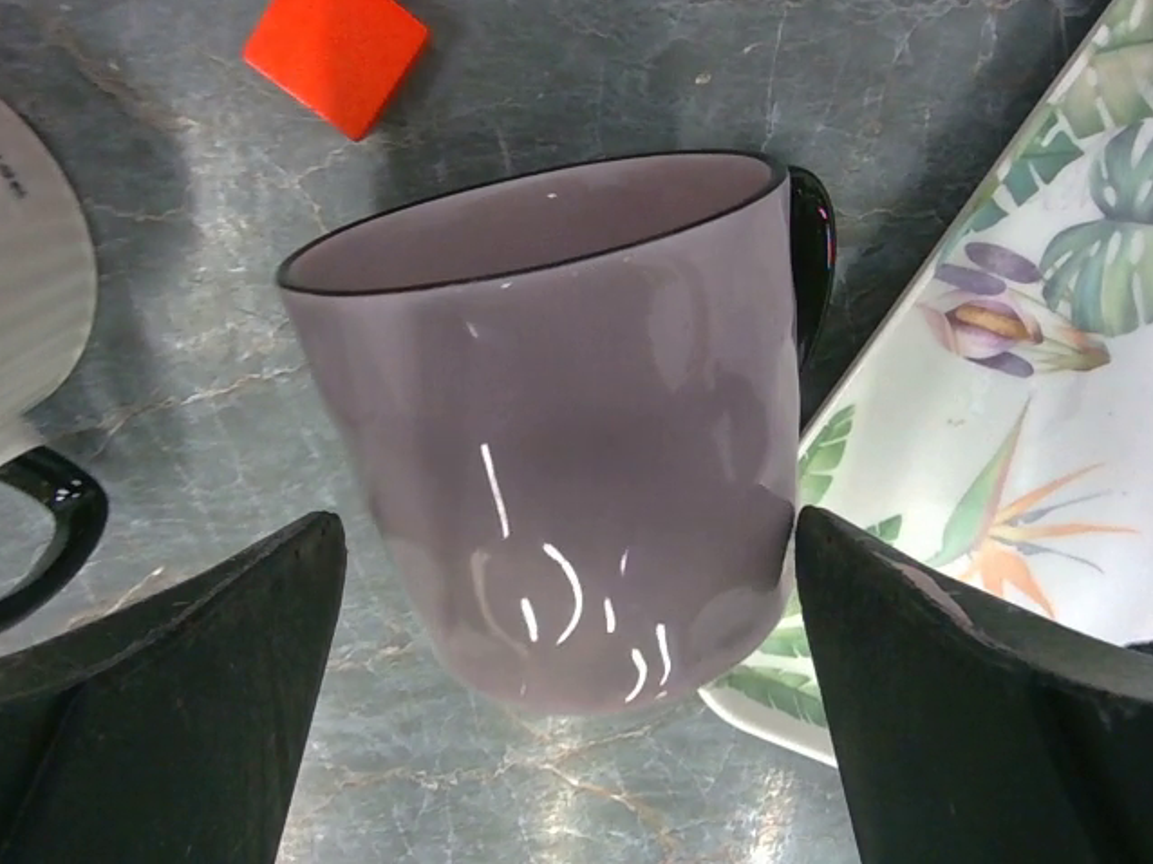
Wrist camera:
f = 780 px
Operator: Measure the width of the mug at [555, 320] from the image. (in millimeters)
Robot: It measures about 75 millimeters.
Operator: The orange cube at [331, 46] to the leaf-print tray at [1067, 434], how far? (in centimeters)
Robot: It comes to 21 centimeters.
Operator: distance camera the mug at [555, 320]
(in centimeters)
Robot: Around 11 centimeters.
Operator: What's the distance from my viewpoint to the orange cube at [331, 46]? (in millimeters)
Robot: I'd say 142 millimeters.
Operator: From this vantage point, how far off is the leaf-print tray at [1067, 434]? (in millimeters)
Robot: The leaf-print tray at [1067, 434] sits about 222 millimeters away.
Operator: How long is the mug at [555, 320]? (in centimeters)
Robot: Maybe 11 centimeters.
